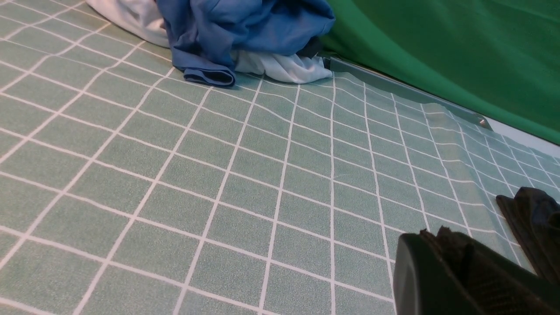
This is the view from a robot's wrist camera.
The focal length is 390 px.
The estimated depth of the spot at pixel 542,299 from the camera is eight centimetres.
When the spot at pixel 98,61 and the spot at pixel 82,256 are compared by camera distance, the farther is the spot at pixel 98,61.
The 3D distance between the spot at pixel 542,299 and the spot at pixel 165,195 comes to twenty-five centimetres.
The range from the camera to the spot at pixel 100,97 is thirty-six centimetres.
The range from the camera to the spot at pixel 167,84 is forty-one centimetres.
Out of the spot at pixel 165,195 and the spot at pixel 119,32, the one further from the camera is the spot at pixel 119,32.
